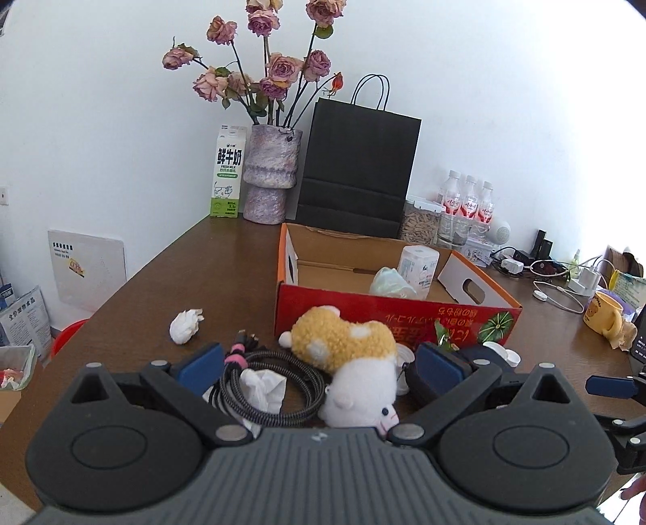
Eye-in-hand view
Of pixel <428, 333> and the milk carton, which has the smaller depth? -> pixel <428, 333>
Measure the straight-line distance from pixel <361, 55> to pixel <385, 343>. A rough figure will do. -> 75 cm
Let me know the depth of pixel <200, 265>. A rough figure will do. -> 46 cm
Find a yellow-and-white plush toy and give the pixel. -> <355, 364>
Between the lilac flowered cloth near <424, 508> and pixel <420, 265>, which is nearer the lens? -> not in this picture
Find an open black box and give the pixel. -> open black box not found
